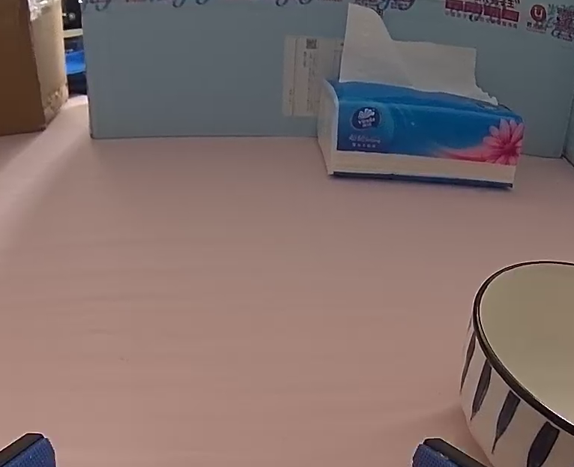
From the camera, how far is pixel (363,249)? Report lengths in mm.
338
Depth of pixel (7,69) from the viewer? Report lengths in mm.
494
What distance is pixel (65,396) from the camera at? Report lengths in mm.
212
Compute the depth of pixel (109,338) in camera coordinates. Report lengths in mm.
248
Is pixel (91,338) in front of pixel (375,52), as seen from the camera?
Yes
Distance between pixel (363,249) and pixel (375,52) please
Report lengths in mm.
195
Determine the distance from pixel (7,69) to pixel (220,331). Report lengths in mm.
402
